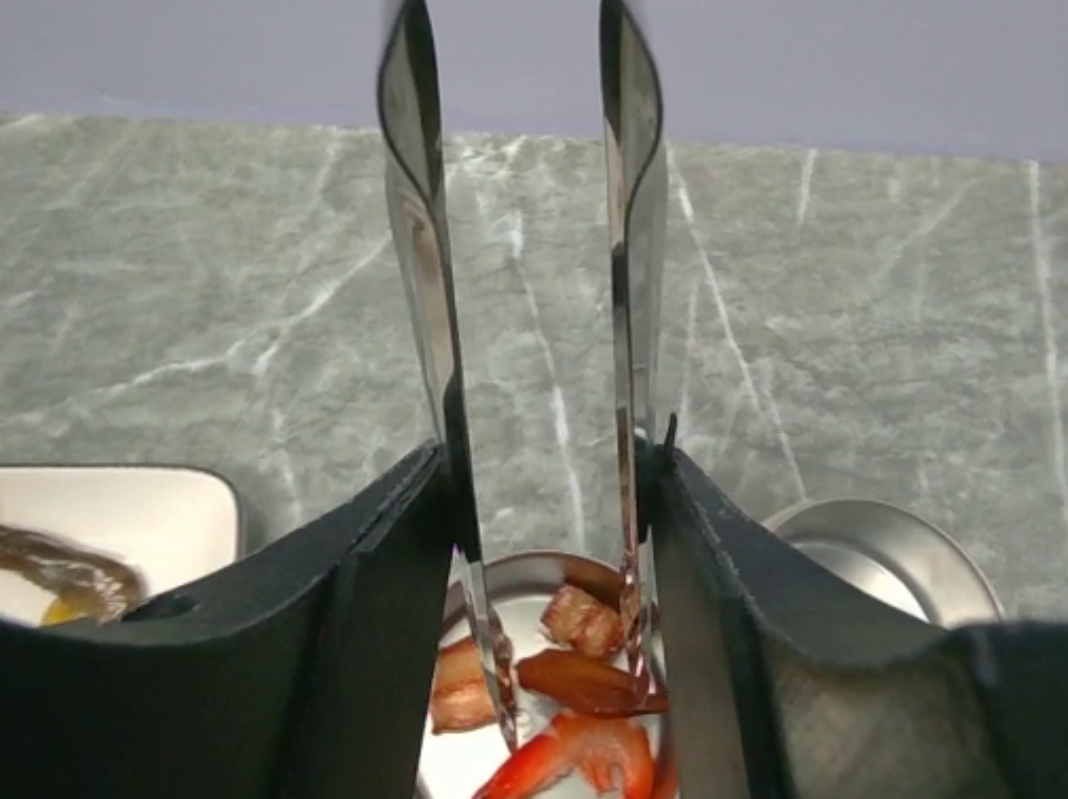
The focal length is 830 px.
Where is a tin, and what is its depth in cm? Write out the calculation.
Location: (874, 546)
Edge pixels: (793, 505), (1001, 609)
Span in the image = √((1001 − 793)² + (609 − 505)²) = 233 px
Real span ≈ 9.1 cm
Depth = focal length × real span / span in the image = 830 × 9.1 / 233 = 32.4 cm
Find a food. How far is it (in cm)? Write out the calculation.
Location: (582, 683)
Edge pixels: (523, 660), (657, 713)
Span in the image = √((657 − 523)² + (713 − 660)²) = 144 px
Real span ≈ 5.5 cm
Depth = focal length × real span / span in the image = 830 × 5.5 / 144 = 31.7 cm
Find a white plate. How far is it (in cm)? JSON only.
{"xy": [170, 521], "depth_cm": 32.9}
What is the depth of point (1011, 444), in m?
0.42
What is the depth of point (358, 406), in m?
0.39
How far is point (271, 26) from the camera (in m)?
0.42
